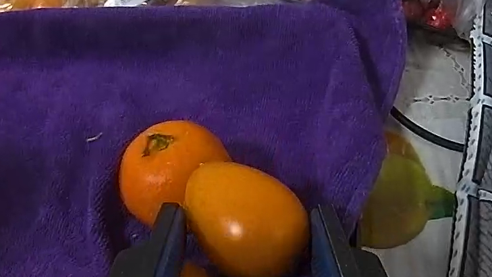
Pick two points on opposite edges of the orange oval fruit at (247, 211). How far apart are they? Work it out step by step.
Actual size ≈ 3.0 cm
Edge pixels: (214, 264), (270, 176)
Size in the image = √((270 − 214)² + (264 − 176)²) = 104 px
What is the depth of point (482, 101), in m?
0.163
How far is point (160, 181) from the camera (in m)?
0.139
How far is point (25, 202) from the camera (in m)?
0.168
